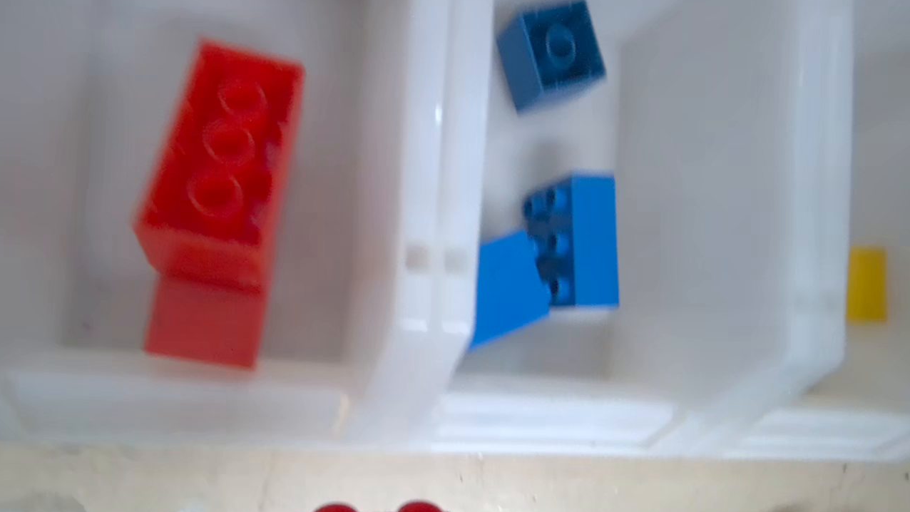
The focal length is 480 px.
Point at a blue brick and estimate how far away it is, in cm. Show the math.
Position in the image: (548, 45)
Opposite edges: (502, 67), (596, 40)
Size in the image = sqrt((596 - 502)^2 + (67 - 40)^2) = 98 px
Actual size ≈ 3.9 cm
Depth = focal length * actual size / size in the image = 480 * 3.9 / 98 = 19.1 cm
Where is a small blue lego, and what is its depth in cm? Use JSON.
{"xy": [510, 292], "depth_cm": 17.1}
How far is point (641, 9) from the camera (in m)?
0.20
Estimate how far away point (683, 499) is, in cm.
22.7
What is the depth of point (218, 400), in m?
0.14
